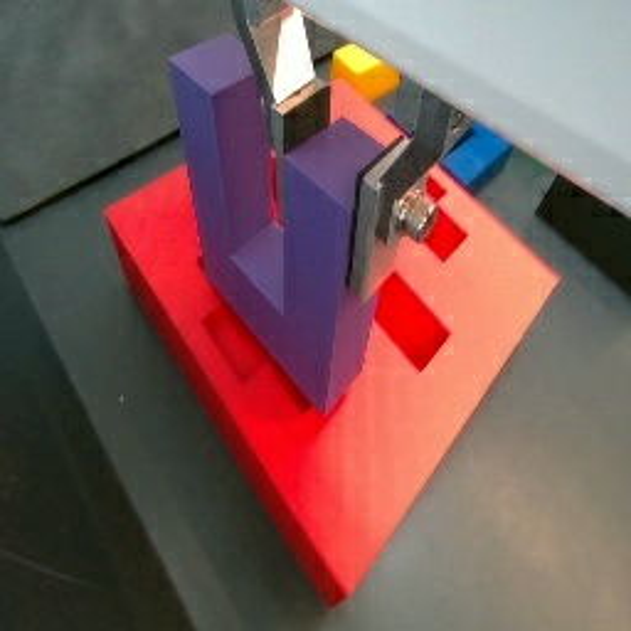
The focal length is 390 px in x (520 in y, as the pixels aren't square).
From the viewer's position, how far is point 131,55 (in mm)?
342

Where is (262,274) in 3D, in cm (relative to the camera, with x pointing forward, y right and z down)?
(19.6, -2.3, -1.7)

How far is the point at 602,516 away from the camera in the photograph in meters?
0.26

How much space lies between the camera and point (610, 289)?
0.36 metres

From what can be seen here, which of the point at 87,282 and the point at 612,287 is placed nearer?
the point at 87,282

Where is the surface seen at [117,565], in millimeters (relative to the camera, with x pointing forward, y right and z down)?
(175, -87, 85)

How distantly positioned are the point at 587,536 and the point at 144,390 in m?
0.30

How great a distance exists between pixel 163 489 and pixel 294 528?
0.09 metres

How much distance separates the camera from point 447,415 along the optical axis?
220mm

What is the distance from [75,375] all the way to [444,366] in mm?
241

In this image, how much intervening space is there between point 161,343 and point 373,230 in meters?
0.20

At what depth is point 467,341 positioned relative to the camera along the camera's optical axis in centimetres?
24.5

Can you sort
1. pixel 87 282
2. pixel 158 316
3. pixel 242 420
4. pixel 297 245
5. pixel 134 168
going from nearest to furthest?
pixel 297 245 → pixel 242 420 → pixel 158 316 → pixel 87 282 → pixel 134 168

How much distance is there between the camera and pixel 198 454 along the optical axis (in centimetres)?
24.5

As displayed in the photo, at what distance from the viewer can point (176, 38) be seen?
363 millimetres

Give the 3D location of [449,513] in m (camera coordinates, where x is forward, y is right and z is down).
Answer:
(0.249, 0.092, 0.095)

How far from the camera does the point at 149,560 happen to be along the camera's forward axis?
0.20 metres

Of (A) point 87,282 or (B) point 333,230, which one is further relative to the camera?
(A) point 87,282

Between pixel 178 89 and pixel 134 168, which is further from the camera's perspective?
pixel 134 168

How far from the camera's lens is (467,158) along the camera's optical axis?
14.44 inches

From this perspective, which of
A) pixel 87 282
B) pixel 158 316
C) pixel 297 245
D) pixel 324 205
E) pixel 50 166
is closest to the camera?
pixel 324 205

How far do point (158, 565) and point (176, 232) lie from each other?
150 mm

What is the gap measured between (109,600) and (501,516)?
0.754ft
